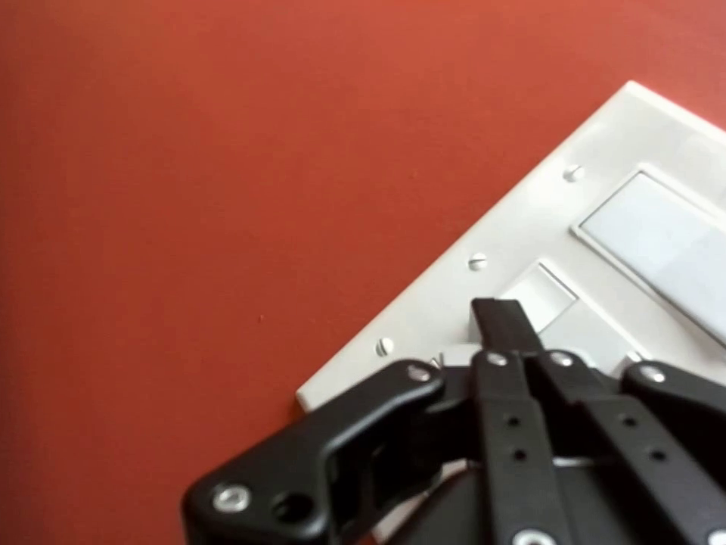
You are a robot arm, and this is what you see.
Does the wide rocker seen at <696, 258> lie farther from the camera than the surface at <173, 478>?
No.

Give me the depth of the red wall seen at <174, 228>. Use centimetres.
It's about 28.2 centimetres away.

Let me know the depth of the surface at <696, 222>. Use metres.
Estimated at 0.162 metres.

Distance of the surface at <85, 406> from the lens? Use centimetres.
I'd estimate 26.1 centimetres.

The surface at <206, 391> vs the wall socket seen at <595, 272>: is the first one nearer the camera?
No.

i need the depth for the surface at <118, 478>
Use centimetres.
23.6 centimetres.

